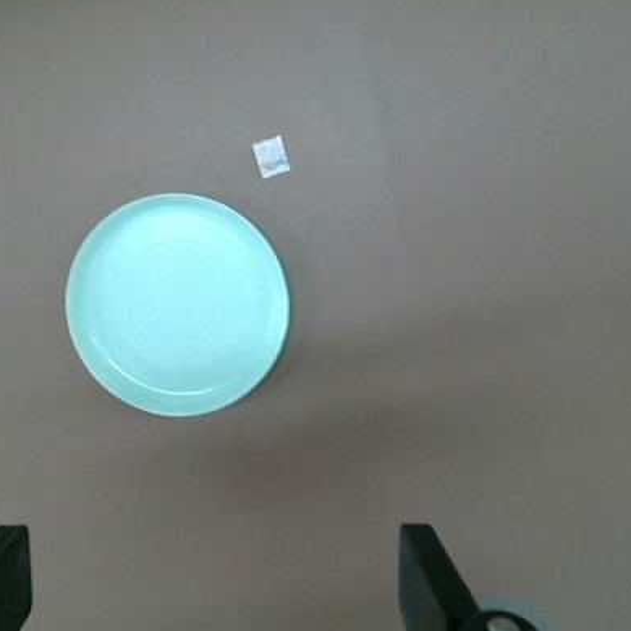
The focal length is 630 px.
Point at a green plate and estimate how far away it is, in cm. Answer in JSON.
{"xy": [177, 303], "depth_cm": 53.1}
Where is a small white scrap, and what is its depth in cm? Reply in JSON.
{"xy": [271, 152], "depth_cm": 51.3}
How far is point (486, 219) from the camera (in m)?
0.508
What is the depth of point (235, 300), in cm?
52.6
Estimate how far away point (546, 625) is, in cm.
55.3
